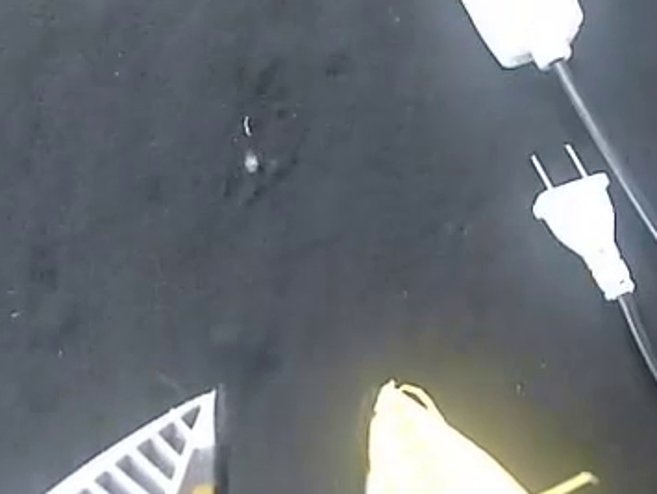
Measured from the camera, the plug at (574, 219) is 26 cm away.
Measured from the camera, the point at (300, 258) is 27 cm away.
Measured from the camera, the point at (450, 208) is 27 cm away.
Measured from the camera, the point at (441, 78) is 29 cm away.
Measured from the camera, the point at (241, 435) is 25 cm away.
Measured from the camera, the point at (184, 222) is 27 cm away.
